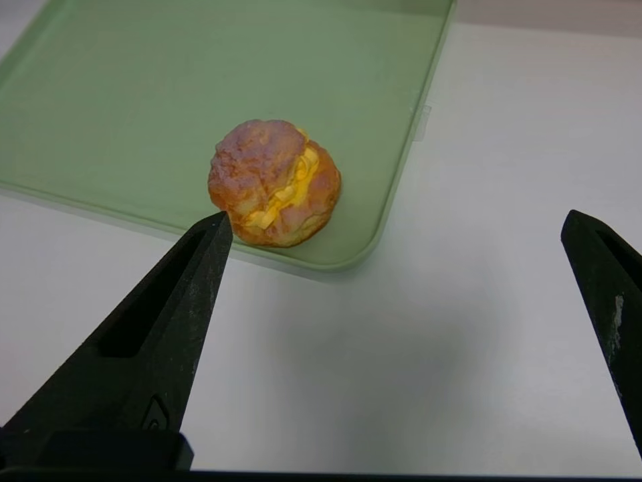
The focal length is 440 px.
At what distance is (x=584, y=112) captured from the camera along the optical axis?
269 millimetres

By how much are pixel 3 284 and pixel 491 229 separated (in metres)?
0.334

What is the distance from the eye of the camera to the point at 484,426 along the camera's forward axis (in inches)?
8.38

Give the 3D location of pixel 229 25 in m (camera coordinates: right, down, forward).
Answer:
(-0.077, -0.183, 0.376)

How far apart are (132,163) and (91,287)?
9.6 centimetres

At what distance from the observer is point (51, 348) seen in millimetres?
292

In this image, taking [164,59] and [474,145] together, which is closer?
[474,145]

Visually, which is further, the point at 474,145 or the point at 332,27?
the point at 332,27

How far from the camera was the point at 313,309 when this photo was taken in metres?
0.260

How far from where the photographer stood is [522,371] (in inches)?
8.60

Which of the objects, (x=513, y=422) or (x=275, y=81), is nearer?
(x=513, y=422)

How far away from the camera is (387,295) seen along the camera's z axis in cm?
25.2

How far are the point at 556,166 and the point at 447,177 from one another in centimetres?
6.8

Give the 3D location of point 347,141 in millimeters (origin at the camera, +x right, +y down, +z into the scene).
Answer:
(19, -68, 299)

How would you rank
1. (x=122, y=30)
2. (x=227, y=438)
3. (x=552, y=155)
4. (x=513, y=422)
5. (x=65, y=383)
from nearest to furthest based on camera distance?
(x=65, y=383), (x=513, y=422), (x=227, y=438), (x=552, y=155), (x=122, y=30)

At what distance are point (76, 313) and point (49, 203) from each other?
9.8cm

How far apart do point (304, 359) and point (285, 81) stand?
20.9 cm

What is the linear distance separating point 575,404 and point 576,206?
11.3 centimetres

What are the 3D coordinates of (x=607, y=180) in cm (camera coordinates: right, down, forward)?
(17.4, -3.7, 24.8)

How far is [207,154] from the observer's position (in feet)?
1.061

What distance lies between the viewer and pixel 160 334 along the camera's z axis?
0.260 ft

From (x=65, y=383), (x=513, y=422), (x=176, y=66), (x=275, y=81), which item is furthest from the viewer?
(x=176, y=66)

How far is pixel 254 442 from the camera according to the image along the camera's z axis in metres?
0.238
